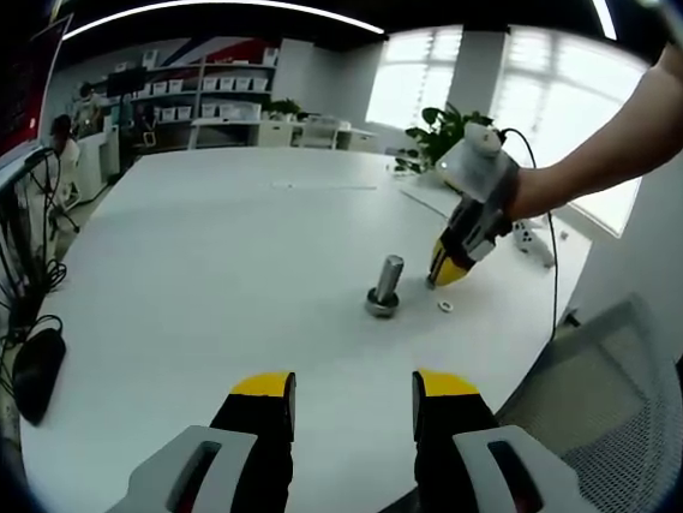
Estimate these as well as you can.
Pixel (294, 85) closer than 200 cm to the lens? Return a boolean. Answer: False
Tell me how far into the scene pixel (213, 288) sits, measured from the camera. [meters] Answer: 0.261
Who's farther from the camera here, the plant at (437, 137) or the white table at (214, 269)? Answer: plant
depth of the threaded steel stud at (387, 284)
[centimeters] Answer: 25.7
